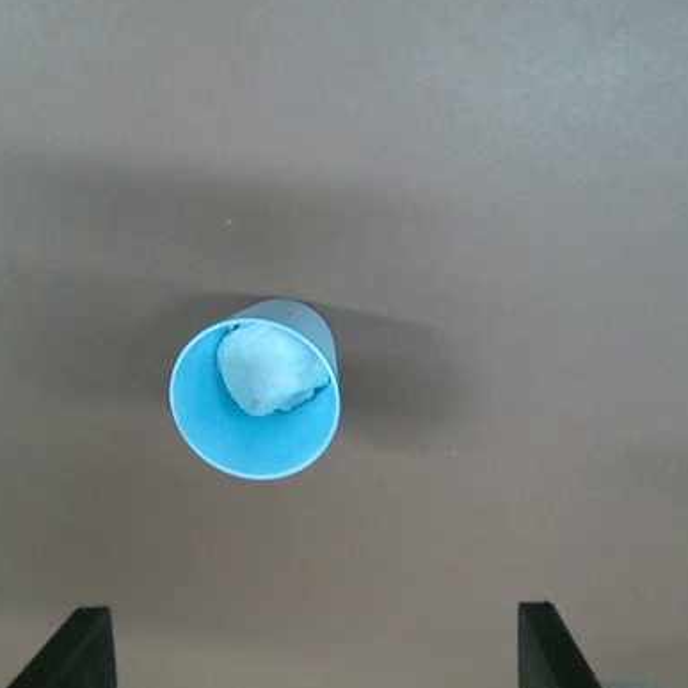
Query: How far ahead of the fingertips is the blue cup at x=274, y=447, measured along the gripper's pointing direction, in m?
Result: 0.181m
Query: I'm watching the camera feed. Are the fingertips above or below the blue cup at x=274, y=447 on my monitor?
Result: below
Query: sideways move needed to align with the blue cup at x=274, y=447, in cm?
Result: 3.2cm to the left
